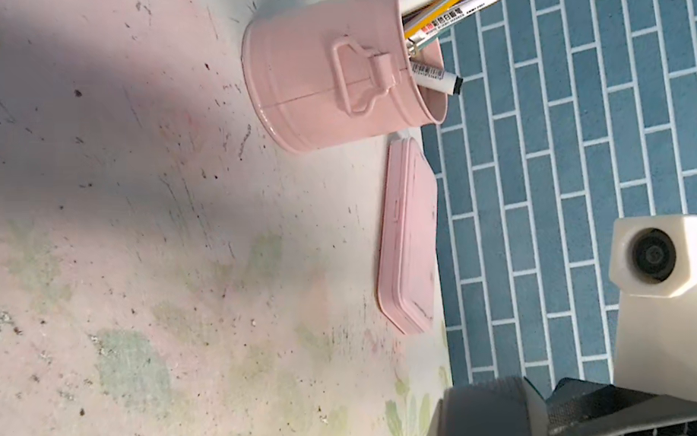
The estimated depth of the flat pink slab at column 410, row 239 from the camera is 0.513 m.
Along the camera's viewing axis, the pink pen cup at column 315, row 90 is 0.355 m out.
The depth of the point at column 518, row 40 minus the depth of the point at column 265, row 113 comes out to 0.324 m.
Between the point at column 565, row 35 and the point at column 315, row 312, the more distant from the lens is the point at column 565, row 35.
Between the point at column 75, row 161 and the point at column 303, row 180, the more distant from the lens is the point at column 303, row 180.
Measured from the camera, the point at column 187, row 384 is 0.287 m away.
